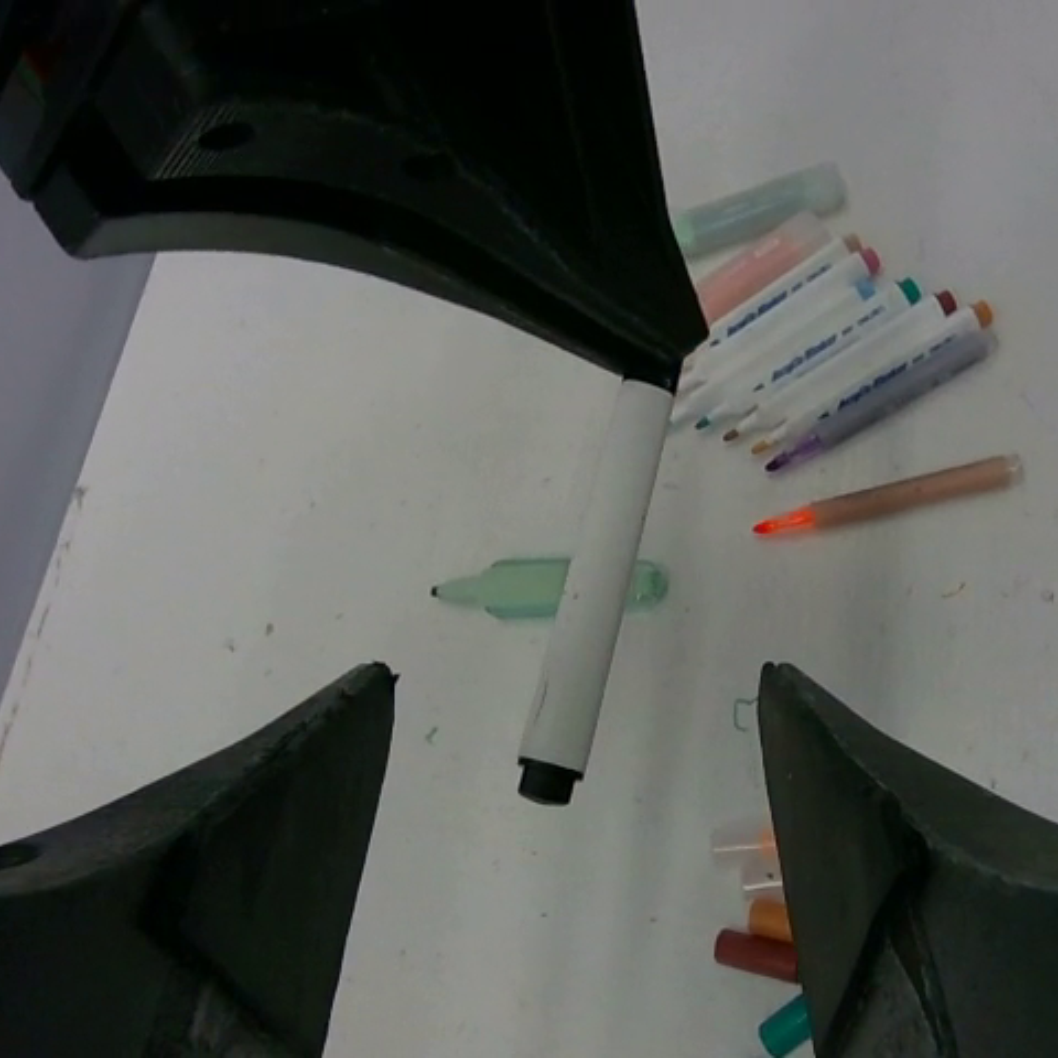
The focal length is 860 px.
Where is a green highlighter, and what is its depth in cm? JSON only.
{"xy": [521, 589], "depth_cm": 38.7}
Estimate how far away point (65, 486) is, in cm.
57.7
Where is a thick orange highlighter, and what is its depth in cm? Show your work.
Pixel: (986, 474)
Edges: (757, 533), (1020, 467)
Size in pixels = √((1020 - 757)² + (533 - 467)²) = 271 px
Actual size ≈ 10.4 cm
Distance from the camera = focal length · actual size / size in pixels = 860 · 10.4 / 271 = 33.0 cm
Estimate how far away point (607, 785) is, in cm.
35.2
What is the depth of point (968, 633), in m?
0.318
